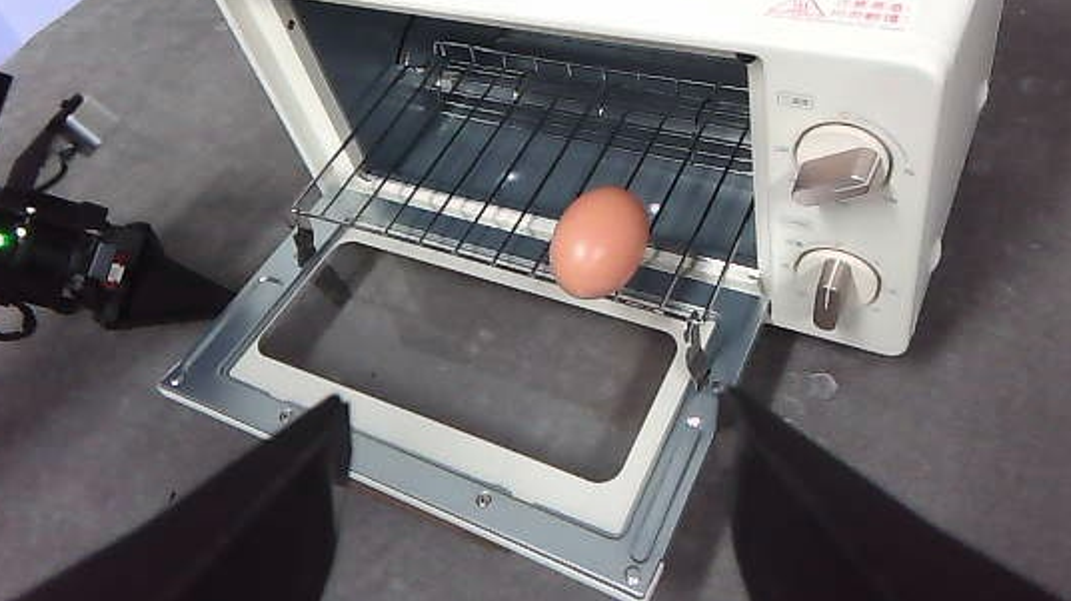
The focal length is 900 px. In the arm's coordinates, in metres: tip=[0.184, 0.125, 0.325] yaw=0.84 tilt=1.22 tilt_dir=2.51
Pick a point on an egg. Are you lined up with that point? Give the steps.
Egg: pixel (602, 228)
Spot straight below the gripper: below the picture
Offset right in the picture ≈ -0.014 m
Offset up in the picture ≈ 0.233 m
Picture right, in the arm's axes = (cos(yaw), sin(yaw)) = (cos(0.84), sin(0.84)) = (0.667, 0.745)
Picture up, in the arm's axes = (-sin(yaw), cos(yaw)) = (-0.745, 0.667)
Move = offset right × picture right + offset up × picture up = -0.014 × (0.667, 0.745) + 0.233 × (-0.745, 0.667) = (-0.183, 0.145) m
New position = tip + move = (0.184, 0.125) + (-0.183, 0.145) = (0.001, 0.270) m
Distance to move = √((-0.183)² + 0.145²) = 0.233 m
Lined up (within 0.02 m)? 0.233 ≥ 0.02, so no
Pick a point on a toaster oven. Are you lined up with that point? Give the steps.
Toaster oven: pixel (718, 6)
Spot straight below the gripper: below the picture
Offset right in the picture ≈ 0.051 m
Offset up in the picture ≈ 0.242 m
Picture right, in the arm's axes = (cos(yaw), sin(yaw)) = (cos(0.84), sin(0.84)) = (0.667, 0.745)
Picture up, in the arm's axes = (-sin(yaw), cos(yaw)) = (-0.745, 0.667)
Move = offset right × picture right + offset up × picture up = 0.051 × (0.667, 0.745) + 0.242 × (-0.745, 0.667) = (-0.146, 0.199) m
New position = tip + move = (0.184, 0.125) + (-0.146, 0.199) = (0.038, 0.324) m
Distance to move = √((-0.146)² + 0.199²) = 0.247 m
Lined up (within 0.02 m)? 0.247 ≥ 0.02, so no
